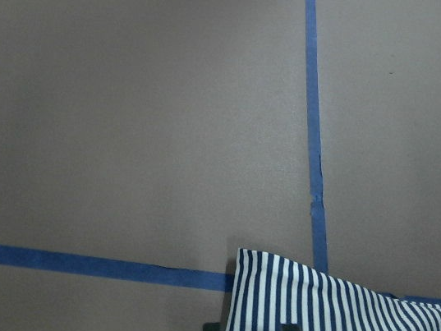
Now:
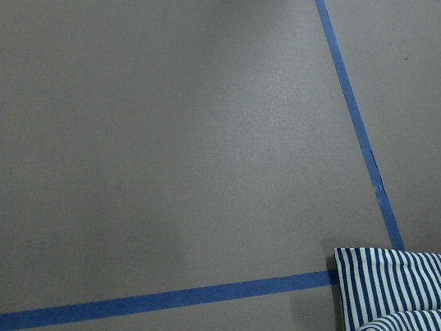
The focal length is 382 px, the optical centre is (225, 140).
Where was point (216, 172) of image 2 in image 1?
[132, 134]
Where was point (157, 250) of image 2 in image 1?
[31, 200]
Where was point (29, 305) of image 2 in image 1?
out of view
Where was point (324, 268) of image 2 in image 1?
[222, 271]
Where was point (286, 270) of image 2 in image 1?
[175, 260]
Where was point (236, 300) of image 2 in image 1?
[103, 278]
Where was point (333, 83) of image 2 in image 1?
[299, 77]
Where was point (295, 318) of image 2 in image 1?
[167, 318]
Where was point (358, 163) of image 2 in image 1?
[300, 166]
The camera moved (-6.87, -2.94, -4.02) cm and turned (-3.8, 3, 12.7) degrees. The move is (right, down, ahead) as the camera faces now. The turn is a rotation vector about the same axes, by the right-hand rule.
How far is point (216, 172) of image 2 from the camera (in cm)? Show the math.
In image 1: (132, 134)
Lens distortion: small
With the camera's turn undone = (132, 134) rotated by (3.8, -3, -12.7) degrees = (109, 132)
Shift in x = 109 - 216 = -107 px
Pixels from centre = 109 - 225 = -116 px
Depth = (focal length · move right - pixels from centre · move ahead) / shift = (382 · (-6.87) - (-116) · (-4.02)) / (-107) = (-2624.34 - 466.32) / (-107) = -3090.66 / (-107) = 28.9 cm
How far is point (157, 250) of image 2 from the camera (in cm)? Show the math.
In image 1: (31, 200)
Lens distortion: small
With the camera's turn undone = (31, 200) rotated by (3.8, -3, -12.7) degrees = (23, 220)
Shift in x = 23 - 157 = -134 px
Pixels from centre = 23 - 225 = -202 px
Depth = (focal length · move right - pixels from centre · move ahead) / shift = (382 · (-6.87) - (-202) · (-4.02)) / (-134) = (-2624.34 - 812.04) / (-134) = -3436.38 / (-134) = 25.6 cm
